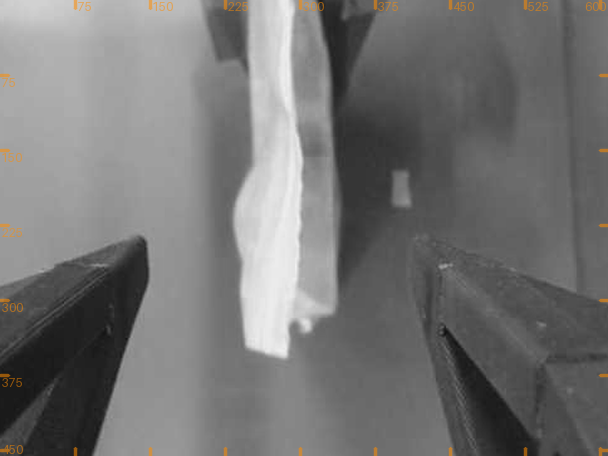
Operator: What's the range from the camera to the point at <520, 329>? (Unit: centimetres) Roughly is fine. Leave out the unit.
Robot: 10
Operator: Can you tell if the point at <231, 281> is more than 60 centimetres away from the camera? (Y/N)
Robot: N
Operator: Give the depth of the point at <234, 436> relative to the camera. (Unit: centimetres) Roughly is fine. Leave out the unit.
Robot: 40
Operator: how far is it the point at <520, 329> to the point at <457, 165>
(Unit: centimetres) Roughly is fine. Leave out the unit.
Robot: 33
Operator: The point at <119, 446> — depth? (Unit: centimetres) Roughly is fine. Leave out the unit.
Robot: 40
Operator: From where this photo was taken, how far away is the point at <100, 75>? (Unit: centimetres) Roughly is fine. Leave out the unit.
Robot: 43
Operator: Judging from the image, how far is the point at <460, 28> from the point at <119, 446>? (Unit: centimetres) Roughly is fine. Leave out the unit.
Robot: 27
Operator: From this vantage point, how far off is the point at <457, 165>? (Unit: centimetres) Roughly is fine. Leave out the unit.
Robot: 42
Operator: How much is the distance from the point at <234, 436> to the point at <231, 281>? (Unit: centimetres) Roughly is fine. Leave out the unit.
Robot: 8
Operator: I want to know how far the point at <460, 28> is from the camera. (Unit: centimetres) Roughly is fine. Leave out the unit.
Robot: 43
